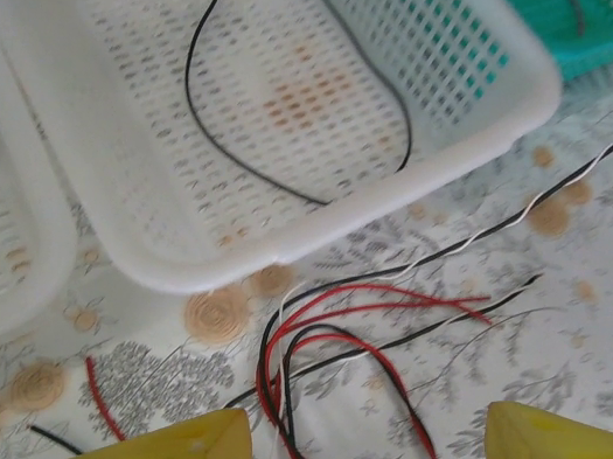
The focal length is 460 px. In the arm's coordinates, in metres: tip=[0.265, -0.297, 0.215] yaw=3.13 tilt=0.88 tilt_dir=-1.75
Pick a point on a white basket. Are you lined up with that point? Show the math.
White basket: at (290, 97)
Spot straight below the gripper: (304, 449)
Gap right in the picture ≈ -0.022 m
Gap up in the picture ≈ 0.254 m
Picture right, in the arm's axes = (cos(yaw), sin(yaw)) = (cos(3.13), sin(3.13)) = (-1.000, 0.012)
Picture up, in the arm's axes = (-sin(yaw), cos(yaw)) = (-0.012, -1.000)
Move = gap right · picture right + gap up · picture up = -0.022 · (-1.000, 0.012) + 0.254 · (-0.012, -1.000) = (0.019, -0.254) m
Target = tip + move = (0.265, -0.297) + (0.019, -0.254) = (0.284, -0.551) m
Distance to move = √(0.019² + (-0.254)²) = 0.255 m
Lined up (within 0.02 m)? 0.255 ≥ 0.02, so no
